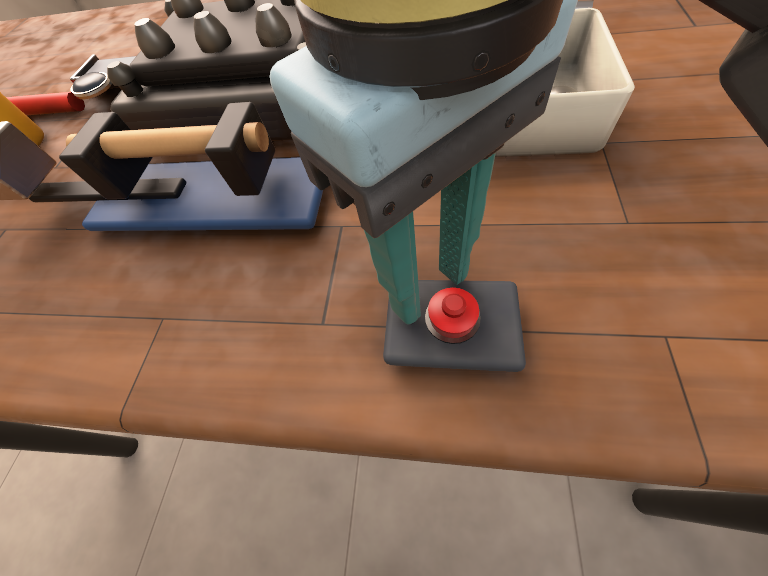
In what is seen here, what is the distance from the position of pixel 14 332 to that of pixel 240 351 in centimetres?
20.1

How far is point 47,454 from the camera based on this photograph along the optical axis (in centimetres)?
106.3

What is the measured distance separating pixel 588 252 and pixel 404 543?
895 millimetres

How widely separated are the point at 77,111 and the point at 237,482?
0.94m

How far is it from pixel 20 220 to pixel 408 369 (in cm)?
42.5

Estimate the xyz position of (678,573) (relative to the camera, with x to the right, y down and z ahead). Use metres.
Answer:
(0.656, 0.636, 0.749)

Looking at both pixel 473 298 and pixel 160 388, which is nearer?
pixel 473 298

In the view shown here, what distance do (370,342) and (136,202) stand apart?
257 millimetres

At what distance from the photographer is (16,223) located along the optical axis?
0.34m

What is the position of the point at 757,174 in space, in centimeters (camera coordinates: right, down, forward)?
(28.6, -8.7, 25.8)

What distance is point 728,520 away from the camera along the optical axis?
0.56 meters

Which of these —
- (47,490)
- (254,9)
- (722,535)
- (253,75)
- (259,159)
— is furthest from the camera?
(47,490)

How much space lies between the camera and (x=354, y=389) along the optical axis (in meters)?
0.22

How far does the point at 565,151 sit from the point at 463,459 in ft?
0.85

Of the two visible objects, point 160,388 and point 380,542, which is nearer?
point 160,388

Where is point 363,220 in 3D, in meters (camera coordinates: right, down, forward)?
(-0.006, -0.020, 0.101)

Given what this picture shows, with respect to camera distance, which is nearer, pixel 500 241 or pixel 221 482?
pixel 500 241

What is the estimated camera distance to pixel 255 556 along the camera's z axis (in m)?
0.86

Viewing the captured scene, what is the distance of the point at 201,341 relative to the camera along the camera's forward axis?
248mm

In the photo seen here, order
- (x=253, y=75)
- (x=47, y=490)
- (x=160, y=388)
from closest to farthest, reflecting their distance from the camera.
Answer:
(x=160, y=388) → (x=253, y=75) → (x=47, y=490)

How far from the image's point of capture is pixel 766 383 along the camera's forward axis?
0.19 metres

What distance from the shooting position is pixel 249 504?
923 mm

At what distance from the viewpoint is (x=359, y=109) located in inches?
2.86
